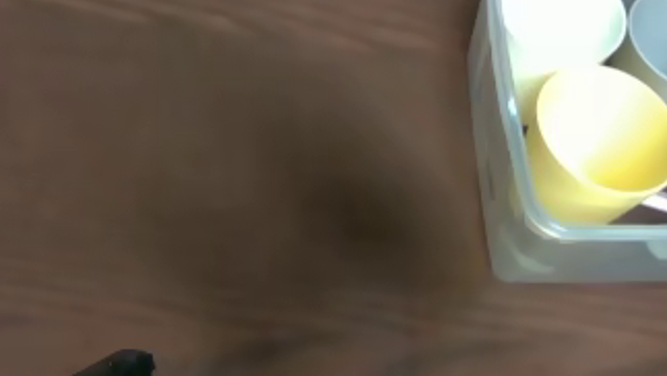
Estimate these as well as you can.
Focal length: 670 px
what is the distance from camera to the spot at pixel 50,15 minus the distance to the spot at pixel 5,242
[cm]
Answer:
Around 6.3 cm
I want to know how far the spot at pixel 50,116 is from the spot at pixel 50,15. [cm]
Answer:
Around 7.1 cm
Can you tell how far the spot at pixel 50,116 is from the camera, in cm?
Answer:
Around 39.4 cm
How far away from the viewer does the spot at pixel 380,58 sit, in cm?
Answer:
Around 42.7 cm
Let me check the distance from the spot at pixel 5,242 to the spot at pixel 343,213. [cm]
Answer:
Around 16.3 cm
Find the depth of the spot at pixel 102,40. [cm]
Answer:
Around 41.9 cm
